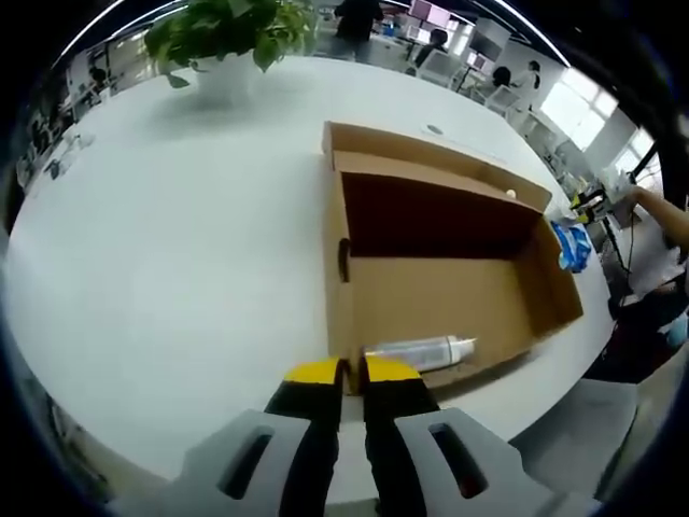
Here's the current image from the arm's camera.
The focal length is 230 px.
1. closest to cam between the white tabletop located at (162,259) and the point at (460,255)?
white tabletop located at (162,259)
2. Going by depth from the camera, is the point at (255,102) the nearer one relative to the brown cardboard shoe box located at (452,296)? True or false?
False.
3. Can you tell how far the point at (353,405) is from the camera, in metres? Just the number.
0.165
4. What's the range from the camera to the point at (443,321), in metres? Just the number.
0.201
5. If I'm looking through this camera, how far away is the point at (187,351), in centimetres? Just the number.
15.1
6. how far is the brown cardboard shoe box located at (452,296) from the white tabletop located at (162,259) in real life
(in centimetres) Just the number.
31.6
